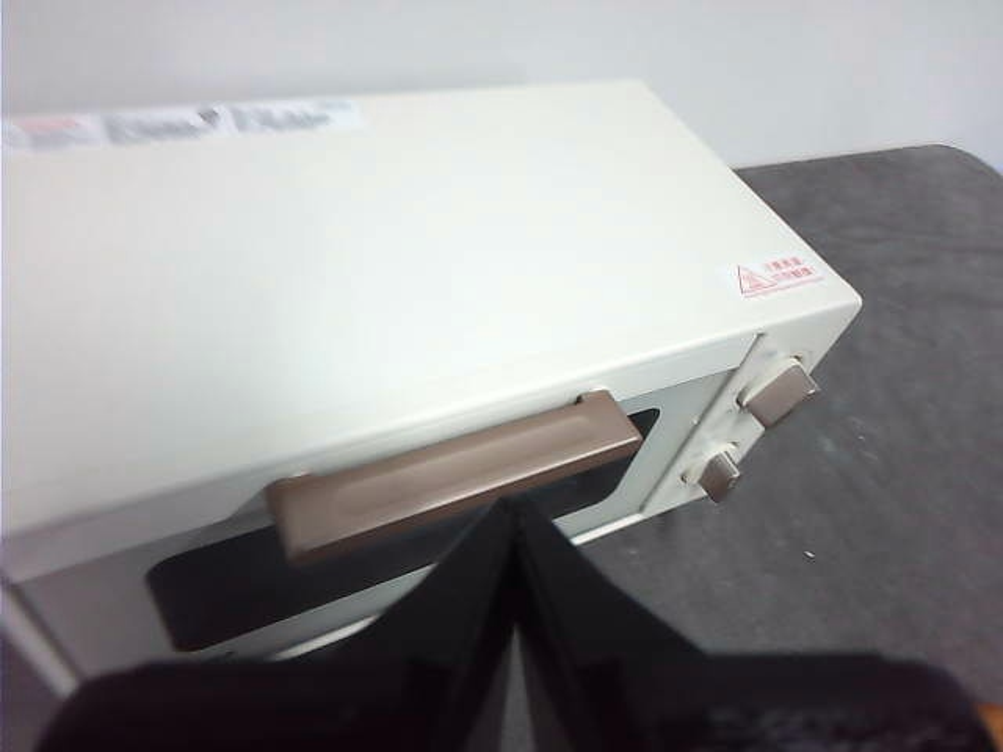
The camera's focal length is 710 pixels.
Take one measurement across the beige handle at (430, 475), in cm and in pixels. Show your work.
Physical size ≈ 13.4 cm
Endpoints: (278, 526), (621, 412)
Apparent size = √((621 − 278)² + (526 − 412)²) = 361 px
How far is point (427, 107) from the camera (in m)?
0.387
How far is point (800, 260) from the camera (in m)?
0.349
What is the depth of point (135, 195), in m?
0.300
